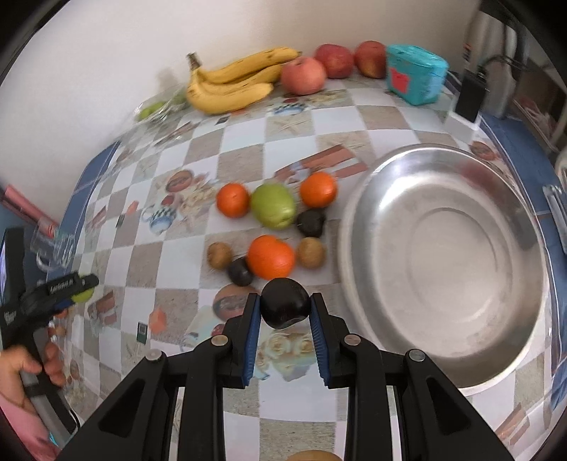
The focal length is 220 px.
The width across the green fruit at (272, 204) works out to 4.1 cm.
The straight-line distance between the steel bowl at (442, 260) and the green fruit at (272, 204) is 16.3 cm.
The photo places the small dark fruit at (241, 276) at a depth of 18.1 cm.
